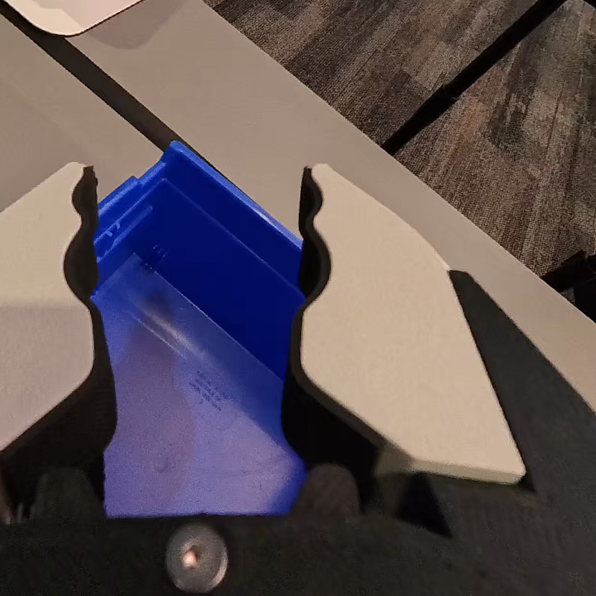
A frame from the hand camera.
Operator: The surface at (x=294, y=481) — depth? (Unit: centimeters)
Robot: 33.4cm.
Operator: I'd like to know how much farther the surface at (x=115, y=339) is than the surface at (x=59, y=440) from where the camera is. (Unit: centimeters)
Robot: 23.6cm.
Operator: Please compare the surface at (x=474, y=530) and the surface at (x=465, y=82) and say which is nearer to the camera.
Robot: The surface at (x=474, y=530).
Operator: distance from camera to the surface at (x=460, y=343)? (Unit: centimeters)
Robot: 8.7cm.
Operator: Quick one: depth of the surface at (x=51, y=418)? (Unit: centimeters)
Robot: 6.7cm.
